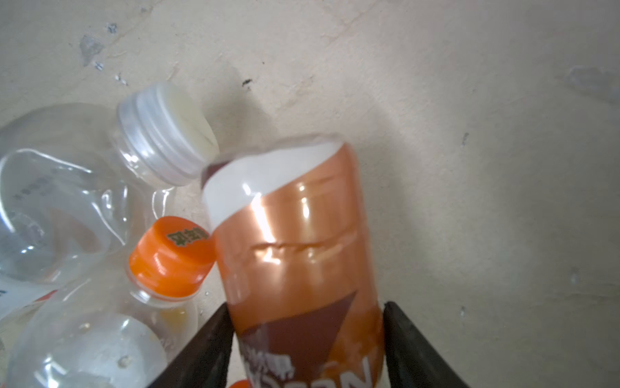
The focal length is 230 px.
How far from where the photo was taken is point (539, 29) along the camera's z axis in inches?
4.39

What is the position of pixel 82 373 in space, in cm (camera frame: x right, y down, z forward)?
(-8.2, 6.0, 8.3)

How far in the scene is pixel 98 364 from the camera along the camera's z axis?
0.276ft

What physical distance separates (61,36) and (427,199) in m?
0.240

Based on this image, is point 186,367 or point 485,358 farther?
point 485,358

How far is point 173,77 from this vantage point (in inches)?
5.31

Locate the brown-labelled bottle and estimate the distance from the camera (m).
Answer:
[290,244], 0.065 m

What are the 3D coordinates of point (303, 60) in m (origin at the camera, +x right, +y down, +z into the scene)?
(-0.004, -0.069, 0.125)

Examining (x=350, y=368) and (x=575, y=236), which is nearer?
(x=350, y=368)

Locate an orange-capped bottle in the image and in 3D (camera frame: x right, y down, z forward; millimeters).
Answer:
(102, 326), at (-78, 46, 86)

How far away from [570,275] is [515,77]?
0.092 metres

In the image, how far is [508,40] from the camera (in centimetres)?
11.3

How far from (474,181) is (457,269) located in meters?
0.042

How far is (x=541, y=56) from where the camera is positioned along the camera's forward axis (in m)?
0.111

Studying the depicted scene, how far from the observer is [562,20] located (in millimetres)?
110

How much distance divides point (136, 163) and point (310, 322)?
0.280 ft

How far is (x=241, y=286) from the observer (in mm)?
70

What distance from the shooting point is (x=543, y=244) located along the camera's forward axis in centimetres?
11.1
